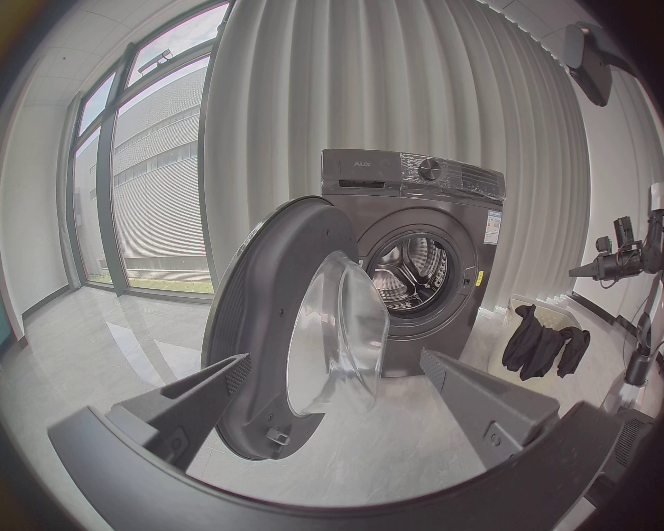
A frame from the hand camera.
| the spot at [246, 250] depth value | 144 millimeters |
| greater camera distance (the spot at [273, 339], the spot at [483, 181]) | The spot at [483, 181] |
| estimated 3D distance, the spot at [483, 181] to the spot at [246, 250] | 639 millimeters |
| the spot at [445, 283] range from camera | 571 millimeters |
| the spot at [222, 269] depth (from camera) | 957 millimeters |
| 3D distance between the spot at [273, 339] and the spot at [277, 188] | 844 millimeters |
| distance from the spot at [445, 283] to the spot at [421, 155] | 428 millimeters |
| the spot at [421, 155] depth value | 417 millimeters |
